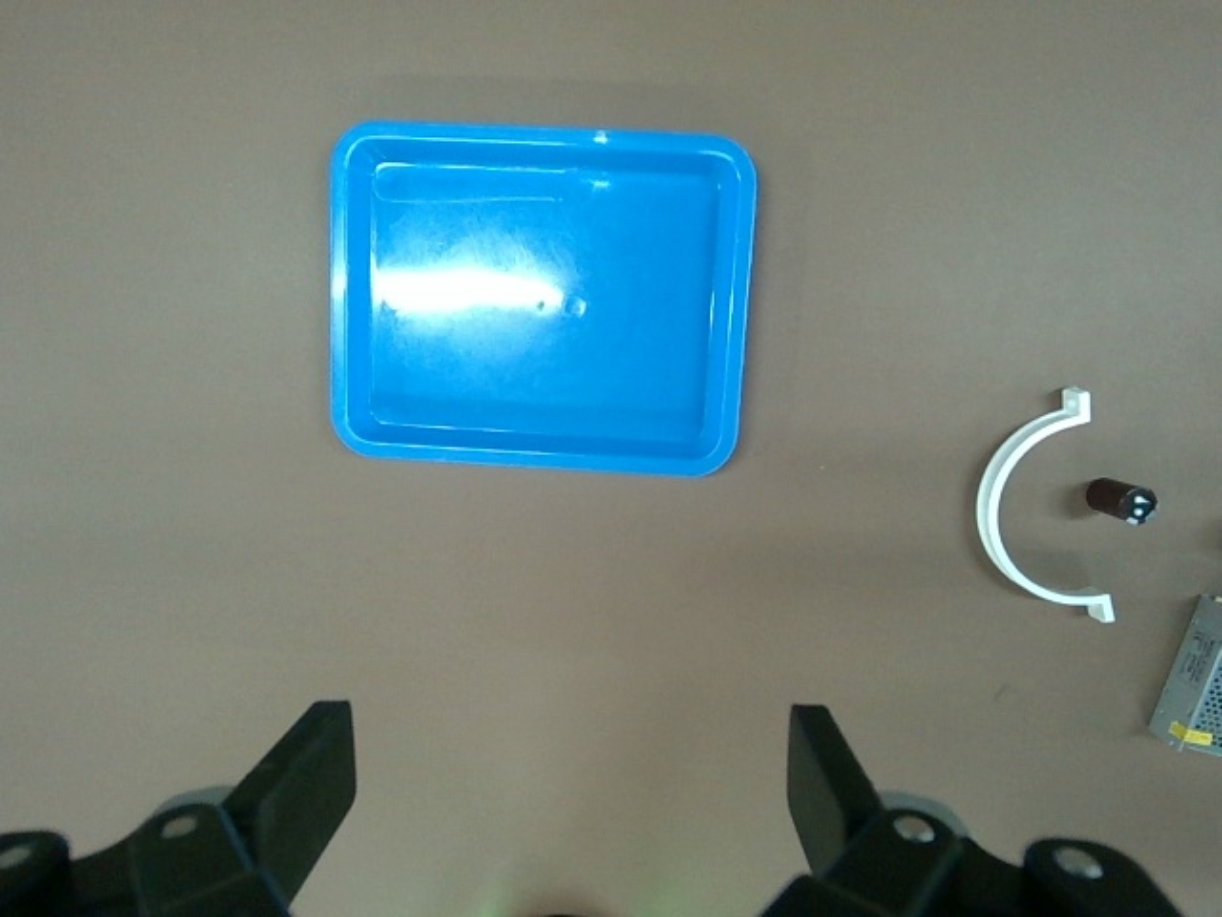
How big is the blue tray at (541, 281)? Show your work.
Physical span ~ 33.2 cm
Edges: (332, 286), (746, 307)
Span in the image = sqrt((746 - 332)**2 + (307 - 286)**2) = 415 px
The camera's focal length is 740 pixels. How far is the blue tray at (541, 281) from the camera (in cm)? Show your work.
Distance = focal length * physical span / span in the image = 740 * 33.2 / 415 = 59.2 cm
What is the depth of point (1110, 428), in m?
0.612
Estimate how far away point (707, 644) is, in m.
0.654
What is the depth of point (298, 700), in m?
0.677
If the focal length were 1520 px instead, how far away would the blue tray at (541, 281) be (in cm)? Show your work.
Distance = focal length * physical span / span in the image = 1520 * 33.2 / 415 = 121.6 cm
